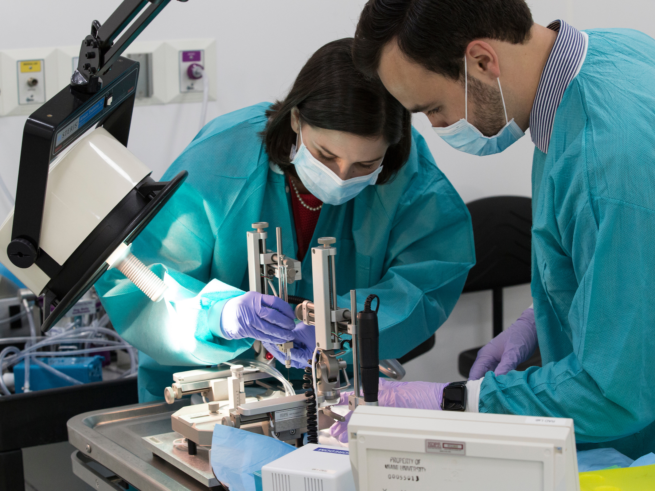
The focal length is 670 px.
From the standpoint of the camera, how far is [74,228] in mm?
992

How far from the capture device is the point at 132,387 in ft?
6.08

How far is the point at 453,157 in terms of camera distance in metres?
2.85

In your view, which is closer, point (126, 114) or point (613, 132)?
point (613, 132)

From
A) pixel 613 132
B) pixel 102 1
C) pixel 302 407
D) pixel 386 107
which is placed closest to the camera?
pixel 613 132

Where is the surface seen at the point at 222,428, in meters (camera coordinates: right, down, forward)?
(-0.16, 0.28, 1.03)

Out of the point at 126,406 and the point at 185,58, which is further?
the point at 185,58

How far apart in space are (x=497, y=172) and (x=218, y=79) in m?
1.28

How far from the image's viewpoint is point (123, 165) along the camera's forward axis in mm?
1035

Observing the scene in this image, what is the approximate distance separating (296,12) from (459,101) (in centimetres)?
159

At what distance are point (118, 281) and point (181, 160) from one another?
30 centimetres

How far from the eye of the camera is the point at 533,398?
3.25 feet

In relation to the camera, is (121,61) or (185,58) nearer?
(121,61)

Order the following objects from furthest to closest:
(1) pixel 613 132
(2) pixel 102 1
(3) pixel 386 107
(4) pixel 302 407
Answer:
(2) pixel 102 1 > (3) pixel 386 107 > (4) pixel 302 407 > (1) pixel 613 132

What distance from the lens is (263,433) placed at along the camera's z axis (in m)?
1.14

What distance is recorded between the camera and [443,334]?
303 cm

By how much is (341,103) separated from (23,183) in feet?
2.06

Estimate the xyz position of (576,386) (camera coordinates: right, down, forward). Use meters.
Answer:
(0.36, 0.20, 0.96)

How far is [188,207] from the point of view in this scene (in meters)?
1.44

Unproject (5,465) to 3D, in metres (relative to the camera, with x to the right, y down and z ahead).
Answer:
(-0.84, 0.58, 1.73)

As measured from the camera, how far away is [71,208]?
994mm

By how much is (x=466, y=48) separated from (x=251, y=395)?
2.53ft

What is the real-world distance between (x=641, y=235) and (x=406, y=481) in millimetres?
455
